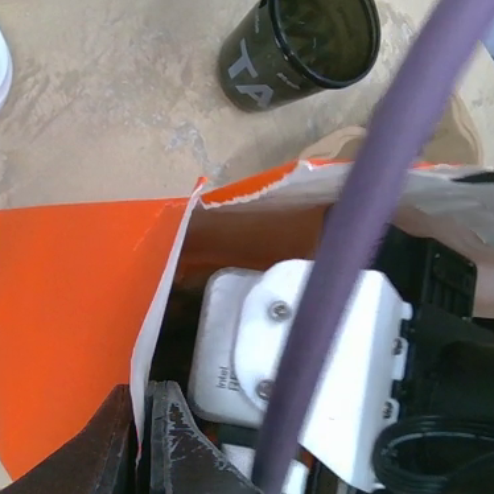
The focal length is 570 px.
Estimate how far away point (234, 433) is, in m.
0.14
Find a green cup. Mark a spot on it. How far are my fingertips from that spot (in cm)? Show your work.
Where the fingertips would meet: pixel (149, 394), depth ~ 14.8 cm
Green cup: pixel (296, 58), depth ~ 35.6 cm
Forward = object depth - fingertip depth = 35.6 - 14.8 = 20.8 cm
Right of the fingertips ~ 8.2 cm
Down from the fingertips ~ -17.6 cm
Distance = sqrt(forward**2 + right**2 + down**2) = sqrt(20.8**2 + 8.2**2 + (-17.6)**2) = 28.5 cm
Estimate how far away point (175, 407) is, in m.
0.12
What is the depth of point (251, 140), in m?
0.46
